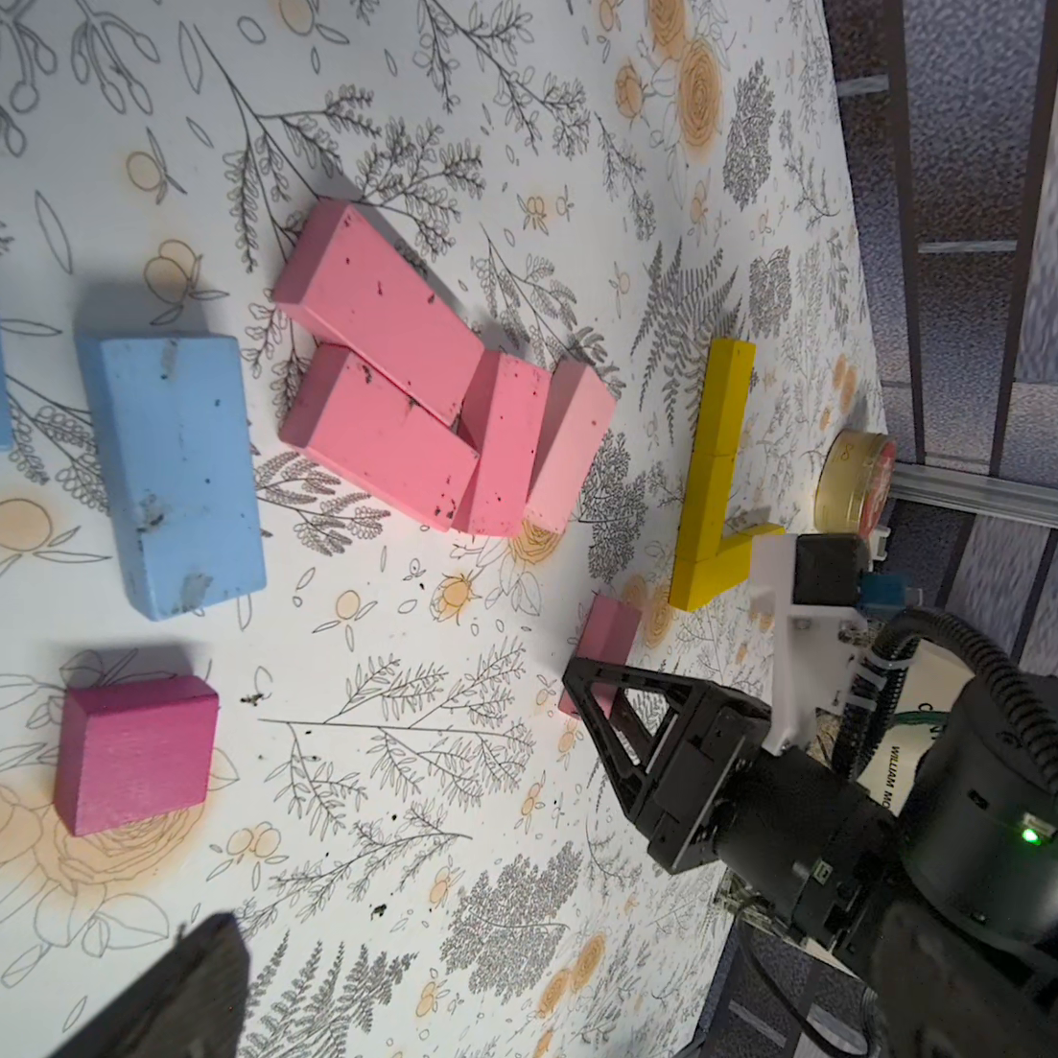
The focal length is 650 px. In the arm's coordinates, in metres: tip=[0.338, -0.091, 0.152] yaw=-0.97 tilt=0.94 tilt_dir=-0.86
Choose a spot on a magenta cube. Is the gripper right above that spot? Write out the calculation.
Magenta cube: pixel (136, 754)
Where the gripper would land: (146, 664)
Error right in the image ≈ -0.011 m
Error up in the image ≈ -0.013 m
Image right, in the arm's axes = (cos(yaw), sin(yaw)) = (cos(-0.97), sin(-0.97)) = (0.565, -0.825)
Image up, in the arm's axes = (-sin(yaw), cos(yaw)) = (0.825, 0.565)
Move = error right × image right + error up × image up = -0.011 × (0.565, -0.825) + (-0.013) × (0.825, 0.565) = (-0.017, 0.002) m
New position = tip + move = (0.338, -0.091) + (-0.017, 0.002) = (0.321, -0.089) m
Distance to move = √((-0.017)² + 0.002²) = 0.017 m
Lined up (within 0.02 m)? 0.017 < 0.02, so yes
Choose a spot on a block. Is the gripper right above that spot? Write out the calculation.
Block: pixel (610, 626)
Where the gripper would land: (146, 664)
Error right in the image ≈ 0.202 m
Error up in the image ≈ -0.066 m (as if seen from straight overhead; perspective puts the point's pixel above the landing spot)
Image right, in the arm's axes = (cos(yaw), sin(yaw)) = (cos(-0.97), sin(-0.97)) = (0.565, -0.825)
Image up, in the arm's axes = (-sin(yaw), cos(yaw)) = (0.825, 0.565)
Move = error right × image right + error up × image up = 0.202 × (0.565, -0.825) + (-0.066) × (0.825, 0.565) = (0.060, -0.204) m
New position = tip + move = (0.338, -0.091) + (0.060, -0.204) = (0.398, -0.295) m
Distance to move = √(0.060² + (-0.204)²) = 0.213 m
Lined up (within 0.02 m)? 0.213 ≥ 0.02, so no
